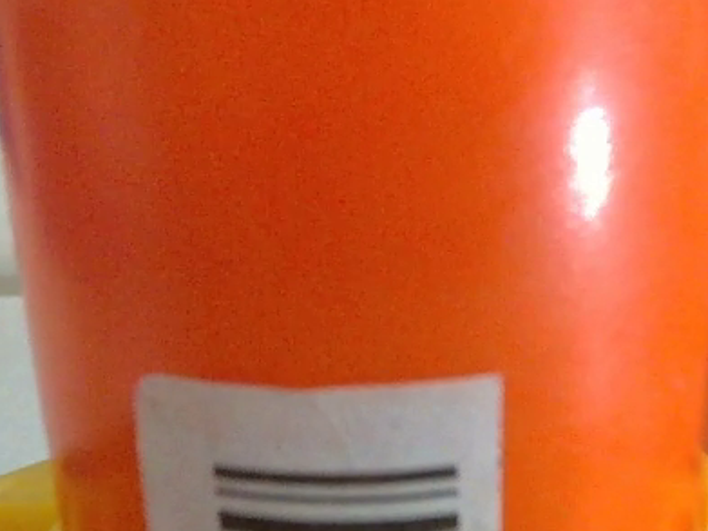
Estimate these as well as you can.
Need the farther of the spot at pixel (8, 484) and the spot at pixel (442, 191) from the camera. spot at pixel (8, 484)
Need the farther of the spot at pixel (40, 490) and the spot at pixel (227, 347) from the camera. spot at pixel (40, 490)
Q: distance between the spot at pixel (40, 490) and the white barcode label at (323, 499), in cm? 4.1
How far back from the lens is the white barcode label at (323, 499), in cm? 5.0
I'd like to know the distance between the spot at pixel (8, 484) and the spot at pixel (227, 347). Give it in cm. 4.2
How far into the scene is the spot at pixel (287, 432), counting from the camera, in cm? 4.9
I'd like the distance from the camera to the spot at pixel (24, 183). Give it in cm. 5.3
